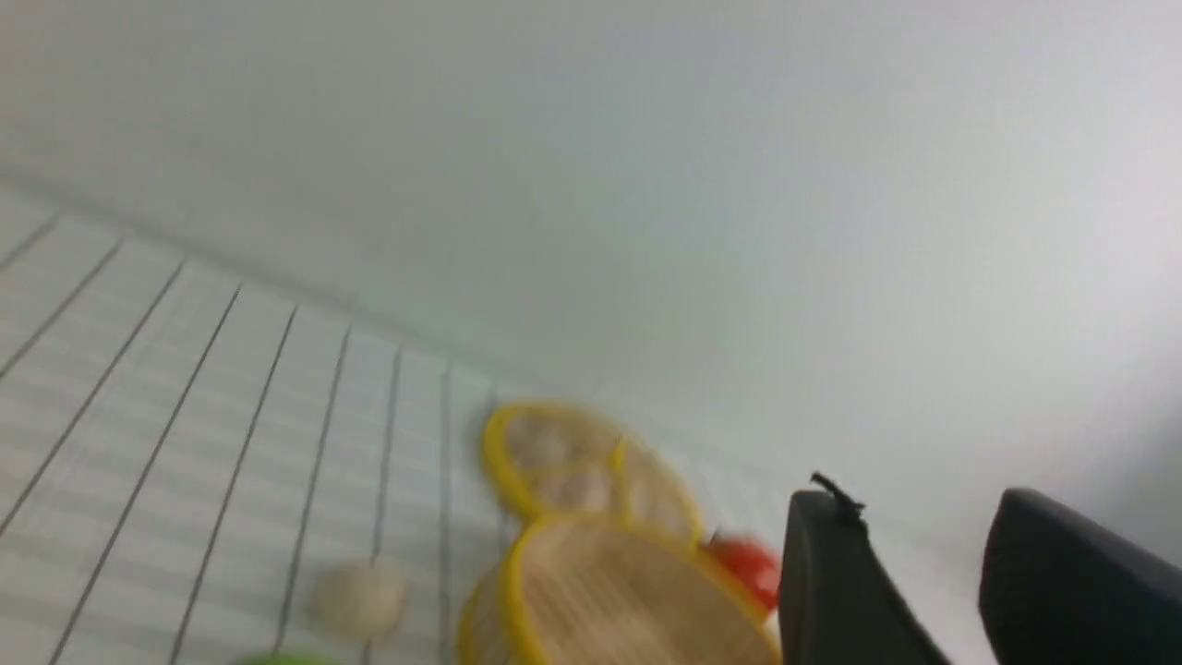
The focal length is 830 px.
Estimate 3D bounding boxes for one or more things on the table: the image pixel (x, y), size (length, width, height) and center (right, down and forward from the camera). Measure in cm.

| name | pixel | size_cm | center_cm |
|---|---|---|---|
| beige round object | [363, 601] | [5.3, 4.5, 2.0] | [-13.8, 16.3, 50.2] |

